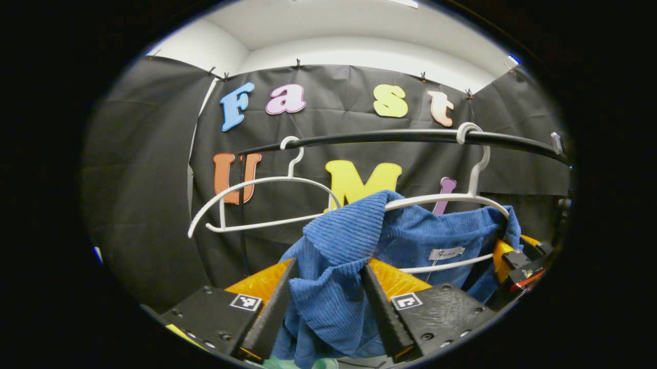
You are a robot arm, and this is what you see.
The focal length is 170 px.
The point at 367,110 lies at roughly 66 cm from the camera.
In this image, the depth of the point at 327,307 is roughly 11 cm.
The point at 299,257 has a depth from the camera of 14 cm.
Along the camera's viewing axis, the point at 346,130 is 67 cm out.
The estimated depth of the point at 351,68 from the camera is 65 cm.
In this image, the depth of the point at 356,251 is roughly 12 cm.
